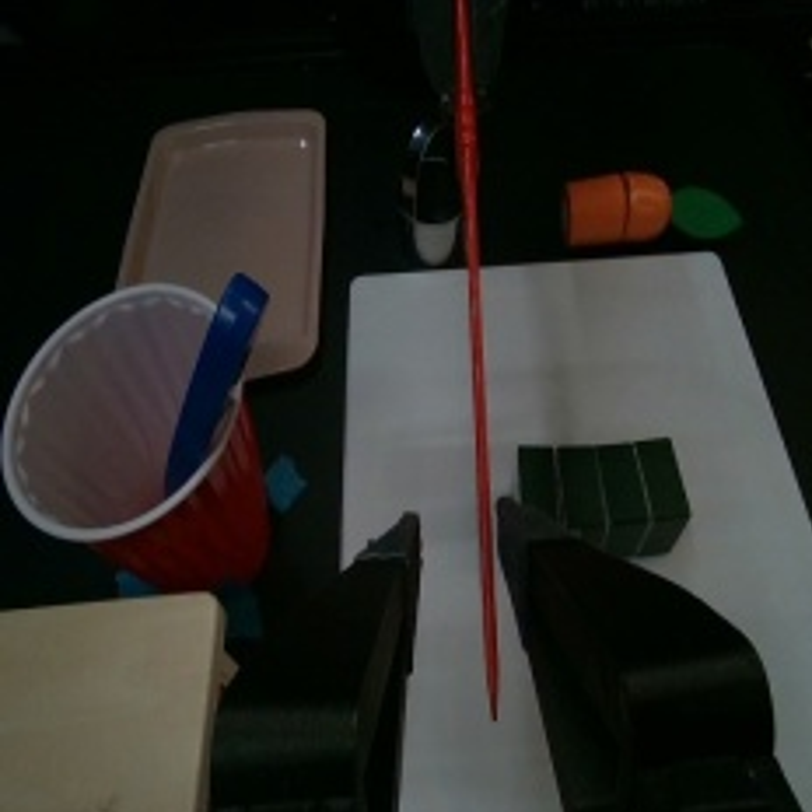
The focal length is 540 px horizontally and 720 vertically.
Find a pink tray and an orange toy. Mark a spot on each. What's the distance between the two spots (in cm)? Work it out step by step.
Pink tray: pixel (229, 201), depth ~ 45.4 cm
Orange toy: pixel (621, 208), depth ~ 40.6 cm
Gap across the image ~ 31.7 cm
Depth gap = 45.4 - 40.6 = 4.8 cm
Total distance = sqrt(gap across the image**2 + depth gap**2) = sqrt(31.7**2 + 4.8**2) = 32.1 cm
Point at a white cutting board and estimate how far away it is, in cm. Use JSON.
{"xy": [561, 362], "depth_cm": 38.4}
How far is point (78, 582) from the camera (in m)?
0.32
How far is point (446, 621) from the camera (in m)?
0.31
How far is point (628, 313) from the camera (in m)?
0.40
